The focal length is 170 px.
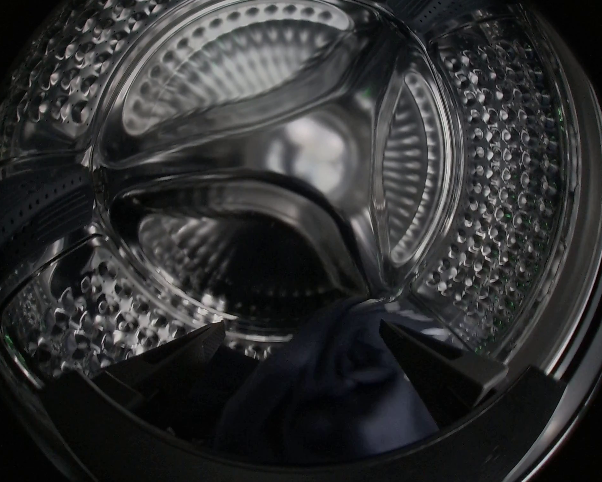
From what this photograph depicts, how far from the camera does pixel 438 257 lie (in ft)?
0.70

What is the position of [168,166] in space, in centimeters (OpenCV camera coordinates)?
(-12.4, -7.0, 12.0)

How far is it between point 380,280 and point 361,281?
38mm

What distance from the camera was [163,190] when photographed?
0.13 m

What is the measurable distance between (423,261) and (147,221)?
38.5 centimetres

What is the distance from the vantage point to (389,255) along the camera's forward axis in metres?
0.22

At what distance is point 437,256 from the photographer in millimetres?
217

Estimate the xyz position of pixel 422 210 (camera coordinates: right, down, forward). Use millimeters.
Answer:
(181, -44, 210)

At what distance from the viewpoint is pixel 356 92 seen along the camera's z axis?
0.359 ft

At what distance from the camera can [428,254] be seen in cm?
23.0

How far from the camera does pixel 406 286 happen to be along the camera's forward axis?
24.3 centimetres

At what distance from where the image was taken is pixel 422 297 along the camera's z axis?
22.4 cm

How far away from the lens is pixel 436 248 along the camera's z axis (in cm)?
21.7

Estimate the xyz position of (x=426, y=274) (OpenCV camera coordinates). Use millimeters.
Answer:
(204, 56, 228)
